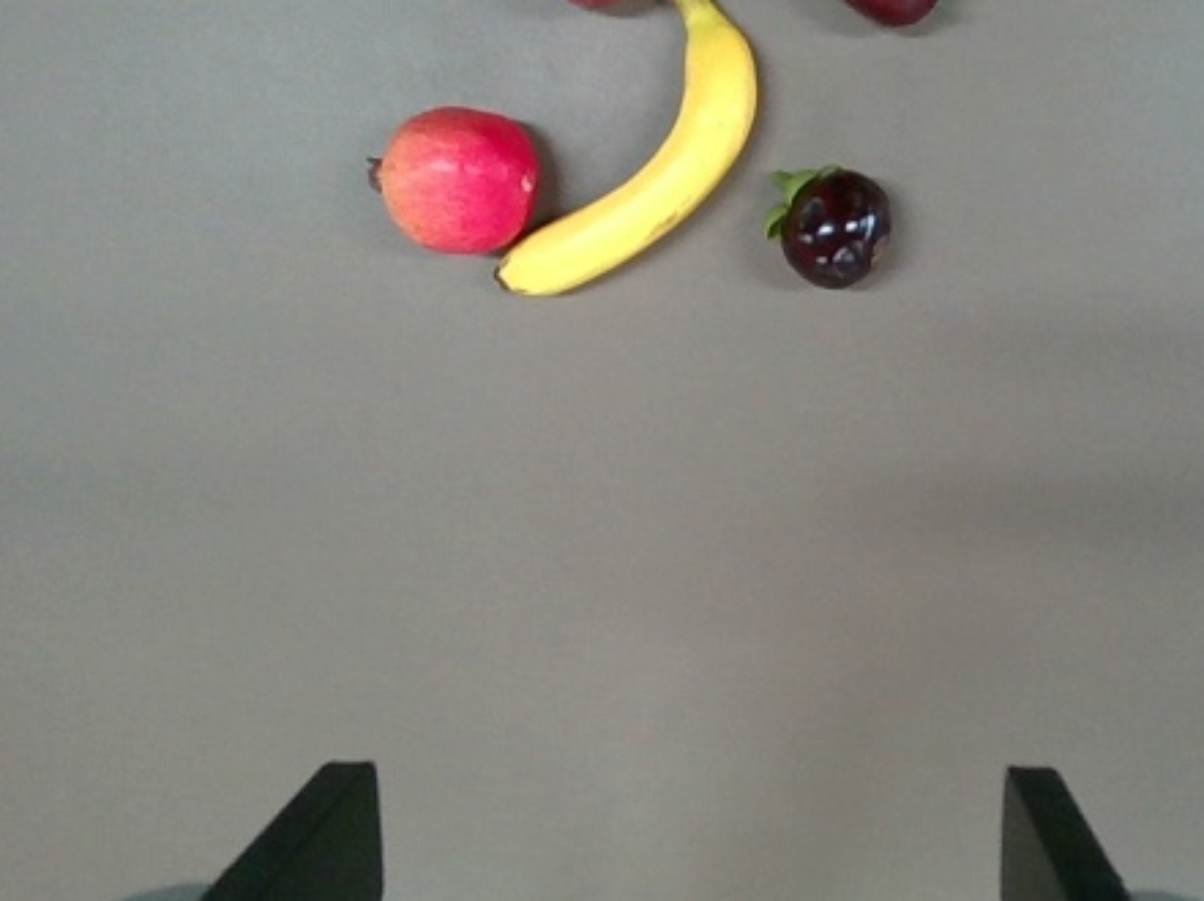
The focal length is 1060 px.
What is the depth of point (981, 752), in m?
0.65
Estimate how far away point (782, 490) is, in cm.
62.3
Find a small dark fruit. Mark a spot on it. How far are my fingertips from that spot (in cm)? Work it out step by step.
Where the fingertips would meet: at (690, 821), depth: about 16.4 cm
Small dark fruit: at (831, 225), depth: about 53.9 cm
Forward = object depth - fingertip depth = 53.9 - 16.4 = 37.5 cm
Right of the fingertips: about 4.8 cm
Down from the fingertips: about -16.2 cm
Distance = sqrt(forward^2 + right^2 + down^2) = sqrt(37.5^2 + 4.8^2 + (-16.2)^2) = 41.1 cm
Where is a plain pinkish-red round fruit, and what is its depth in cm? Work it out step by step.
Position in the image: (460, 170)
Edges: (375, 180), (536, 180)
Size in the image = 536 - 375 = 161 px
Physical size: about 8.0 cm
Distance from the camera = focal length * physical size / size in the image = 1060 * 8.0 / 161 = 52.7 cm
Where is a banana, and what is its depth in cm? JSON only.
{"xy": [593, 238], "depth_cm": 55.9}
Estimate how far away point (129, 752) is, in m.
0.68
